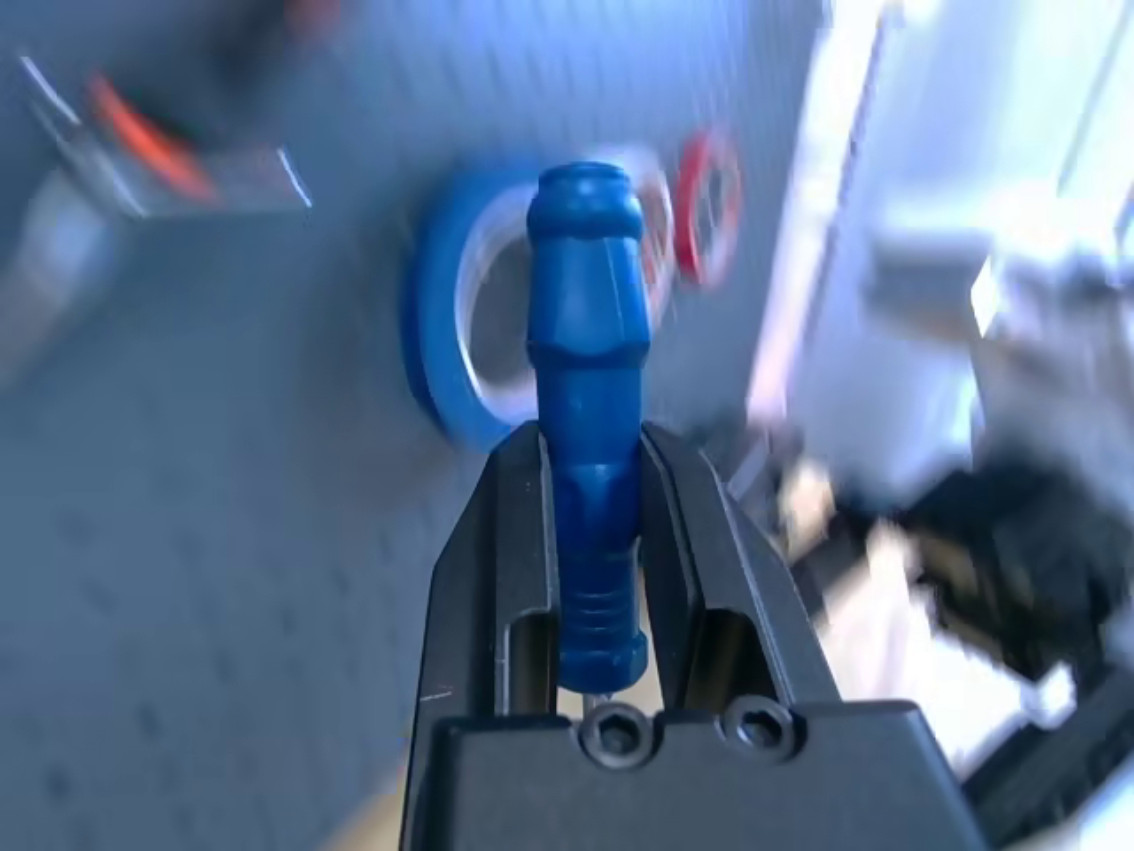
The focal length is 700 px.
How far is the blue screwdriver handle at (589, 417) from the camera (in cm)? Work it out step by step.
Physical size ~ 9.4 cm
Edges: (586, 163), (593, 692)
Apparent size = sqrt((593 - 586)**2 + (692 - 163)**2) = 529 px
Depth = focal length * physical size / apparent size = 700 * 9.4 / 529 = 12.4 cm
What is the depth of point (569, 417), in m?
0.12
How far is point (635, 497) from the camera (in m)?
0.12
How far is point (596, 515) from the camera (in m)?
0.12
